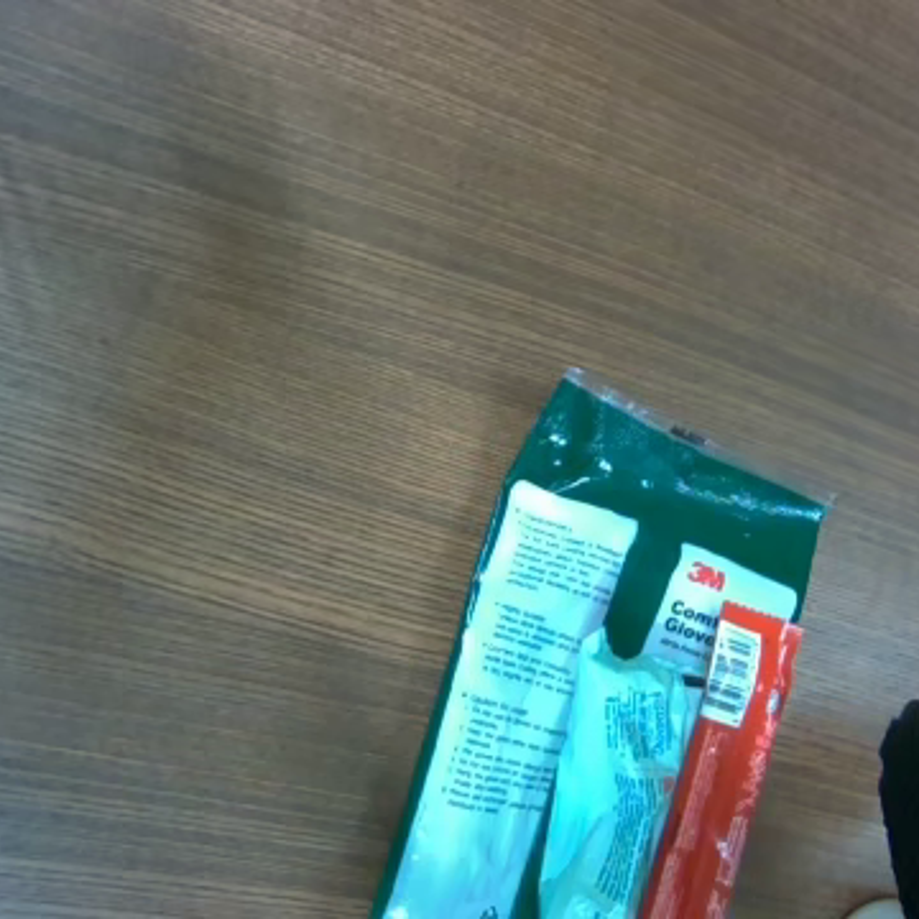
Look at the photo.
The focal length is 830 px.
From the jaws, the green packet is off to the right as seen in the photo.
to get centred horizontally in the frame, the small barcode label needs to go left.
